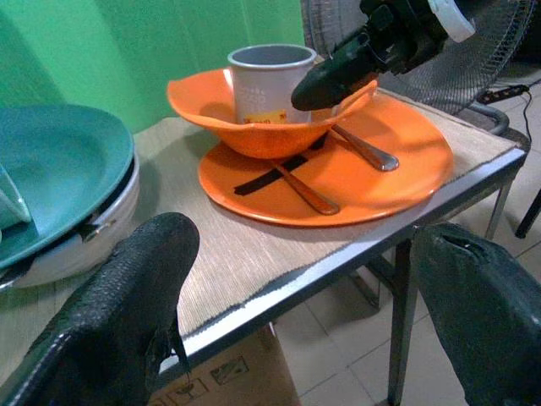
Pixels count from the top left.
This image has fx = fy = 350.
orange plate position in the image - (420, 159)
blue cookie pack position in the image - not in the image
